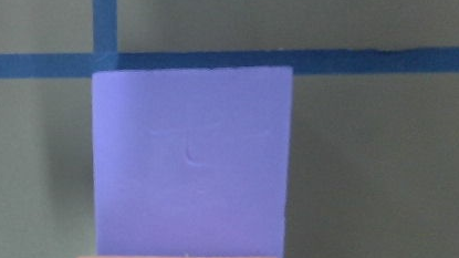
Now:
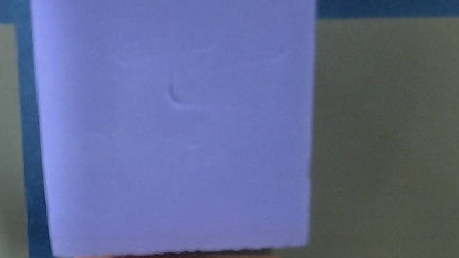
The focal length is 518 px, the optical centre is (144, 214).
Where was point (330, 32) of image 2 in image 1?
[343, 85]
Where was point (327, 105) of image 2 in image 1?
[341, 142]
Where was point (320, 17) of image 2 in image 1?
[335, 73]
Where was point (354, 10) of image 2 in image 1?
[363, 68]
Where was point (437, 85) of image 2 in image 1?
[430, 127]
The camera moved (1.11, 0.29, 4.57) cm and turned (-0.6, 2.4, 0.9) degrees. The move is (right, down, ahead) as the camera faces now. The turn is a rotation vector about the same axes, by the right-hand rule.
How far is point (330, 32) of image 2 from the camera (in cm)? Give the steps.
Match in image 1: (343, 85)
Lens distortion: small
With the camera's turn undone = (343, 85) rotated by (0.6, -2.4, -0.9) degrees = (317, 78)
Disparity in y = 78 − 32 = 46 px
Pixels from centre = 78 − 214 = -136 px
Depth = (focal length × move down − pixels from centre × move ahead) / disparity = (518 × 0.29 − (-136) × 4.57) / 46 = (150.22 − (-621.52)) / 46 = 771.74 / 46 = 16.8 cm
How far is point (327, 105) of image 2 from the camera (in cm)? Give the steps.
Match in image 1: (341, 142)
Lens distortion: small
With the camera's turn undone = (341, 142) rotated by (0.6, -2.4, -0.9) degrees = (316, 135)
Disparity in y = 135 − 105 = 30 px
Pixels from centre = 135 − 214 = -79 px
Depth = (focal length × move down − pixels from centre × move ahead) / disparity = (518 × 0.29 − (-79) × 4.57) / 30 = (150.22 − (-361.03)) / 30 = 511.25 / 30 = 17.0 cm
